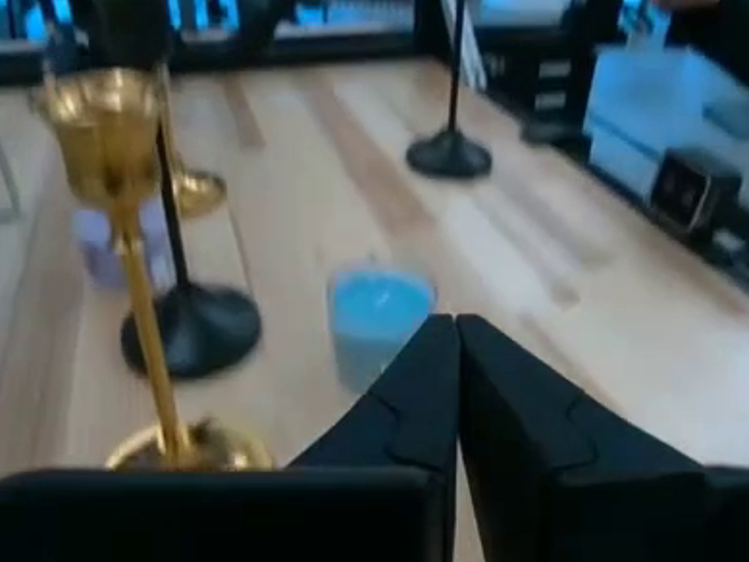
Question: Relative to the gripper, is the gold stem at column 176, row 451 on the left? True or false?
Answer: True.

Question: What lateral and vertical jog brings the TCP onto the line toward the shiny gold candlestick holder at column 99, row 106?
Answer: Slide 9.4 centimetres left and 3.1 centimetres up.

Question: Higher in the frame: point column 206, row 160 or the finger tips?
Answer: Point column 206, row 160 is higher in the frame.

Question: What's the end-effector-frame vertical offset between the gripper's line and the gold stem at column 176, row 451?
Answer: Moving 10.0 centimetres down aligns it.

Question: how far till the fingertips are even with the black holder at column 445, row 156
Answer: Around 40.3 centimetres forward.

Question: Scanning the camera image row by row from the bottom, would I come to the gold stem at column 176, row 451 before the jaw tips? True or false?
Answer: True.

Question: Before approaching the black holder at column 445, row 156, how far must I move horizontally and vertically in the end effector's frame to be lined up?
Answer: Go 2.5 centimetres right and 5.5 centimetres down.

